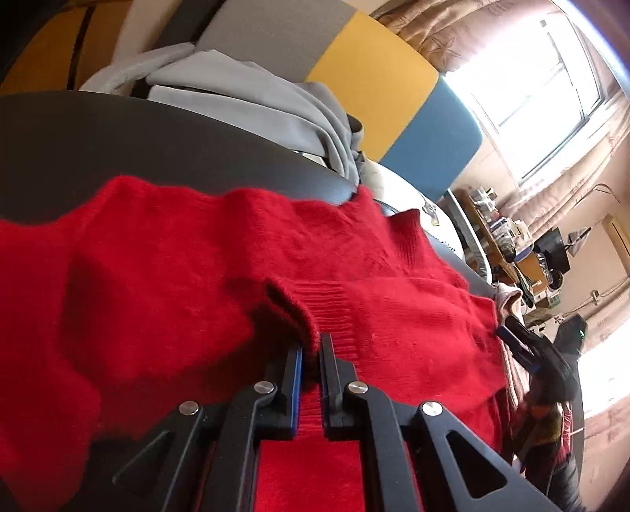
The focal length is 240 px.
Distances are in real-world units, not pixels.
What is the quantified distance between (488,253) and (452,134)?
0.689 metres

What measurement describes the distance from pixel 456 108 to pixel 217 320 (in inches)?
41.02

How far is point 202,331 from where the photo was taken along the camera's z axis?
115 mm

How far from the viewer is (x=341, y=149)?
21.70 inches

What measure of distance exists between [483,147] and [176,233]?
155.2 cm

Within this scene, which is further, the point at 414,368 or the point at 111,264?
the point at 414,368

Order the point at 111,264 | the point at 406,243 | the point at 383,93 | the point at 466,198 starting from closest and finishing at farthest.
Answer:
the point at 111,264, the point at 406,243, the point at 383,93, the point at 466,198

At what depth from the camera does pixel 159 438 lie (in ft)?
0.161

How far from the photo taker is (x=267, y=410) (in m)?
0.071

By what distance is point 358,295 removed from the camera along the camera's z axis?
17.4cm

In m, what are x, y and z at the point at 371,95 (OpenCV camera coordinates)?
(0.198, -0.574, 0.604)

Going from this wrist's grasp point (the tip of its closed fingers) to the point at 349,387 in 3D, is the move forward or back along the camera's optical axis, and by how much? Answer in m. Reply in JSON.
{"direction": "back", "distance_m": 0.052}

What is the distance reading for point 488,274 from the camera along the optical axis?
69.5cm

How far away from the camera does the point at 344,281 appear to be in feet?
0.585

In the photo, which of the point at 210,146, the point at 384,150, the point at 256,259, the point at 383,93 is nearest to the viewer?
the point at 256,259

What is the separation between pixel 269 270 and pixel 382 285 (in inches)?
4.11

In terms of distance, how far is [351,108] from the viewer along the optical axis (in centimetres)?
63.4

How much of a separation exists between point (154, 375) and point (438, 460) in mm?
123

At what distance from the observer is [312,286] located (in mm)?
156

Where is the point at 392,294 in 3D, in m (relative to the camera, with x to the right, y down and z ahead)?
(0.072, 0.017, 0.203)

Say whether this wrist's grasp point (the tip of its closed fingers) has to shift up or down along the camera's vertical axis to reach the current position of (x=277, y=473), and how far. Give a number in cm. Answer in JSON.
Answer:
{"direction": "down", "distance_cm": 7.1}

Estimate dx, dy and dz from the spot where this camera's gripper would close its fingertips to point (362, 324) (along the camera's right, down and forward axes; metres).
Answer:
(0.037, 0.000, 0.031)

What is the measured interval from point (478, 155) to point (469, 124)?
19.09 inches

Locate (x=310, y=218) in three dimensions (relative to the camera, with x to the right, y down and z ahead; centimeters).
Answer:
(0.0, -4.7, 19.9)

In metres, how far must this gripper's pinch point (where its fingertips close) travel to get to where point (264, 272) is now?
0.046

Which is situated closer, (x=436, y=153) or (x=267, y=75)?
(x=267, y=75)

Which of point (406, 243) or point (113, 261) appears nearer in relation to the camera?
point (113, 261)
